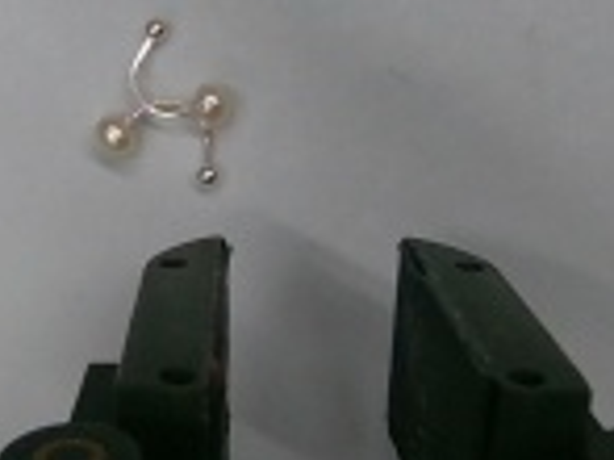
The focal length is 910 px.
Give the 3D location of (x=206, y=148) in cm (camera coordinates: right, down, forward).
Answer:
(-1.4, -1.1, 12.1)

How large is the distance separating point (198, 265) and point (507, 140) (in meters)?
0.051

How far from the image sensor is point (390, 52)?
12.3 centimetres

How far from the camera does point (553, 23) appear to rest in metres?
0.125

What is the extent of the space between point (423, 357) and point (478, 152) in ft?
0.138

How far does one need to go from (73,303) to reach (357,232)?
0.039 metres

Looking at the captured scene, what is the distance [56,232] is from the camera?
0.393 feet

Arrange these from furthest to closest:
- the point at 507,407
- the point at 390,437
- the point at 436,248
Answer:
the point at 390,437 > the point at 436,248 > the point at 507,407

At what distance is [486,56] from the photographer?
124 millimetres

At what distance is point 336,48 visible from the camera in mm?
123

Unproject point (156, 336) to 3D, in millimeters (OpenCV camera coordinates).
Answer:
(-13, 9, 78)

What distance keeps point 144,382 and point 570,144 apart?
0.075 m

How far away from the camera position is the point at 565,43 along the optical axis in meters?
0.125

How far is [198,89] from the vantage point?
12.2cm

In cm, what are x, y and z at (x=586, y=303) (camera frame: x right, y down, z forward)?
(3.7, 1.0, 12.3)

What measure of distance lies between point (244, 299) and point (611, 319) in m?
0.049

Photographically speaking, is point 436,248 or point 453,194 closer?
point 436,248

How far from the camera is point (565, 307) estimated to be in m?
0.122

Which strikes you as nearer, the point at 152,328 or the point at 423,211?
the point at 152,328

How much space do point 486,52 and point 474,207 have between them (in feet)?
0.068

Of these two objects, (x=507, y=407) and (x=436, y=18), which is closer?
(x=507, y=407)

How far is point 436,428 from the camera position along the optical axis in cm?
8.5

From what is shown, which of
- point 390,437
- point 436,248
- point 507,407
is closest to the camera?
point 507,407
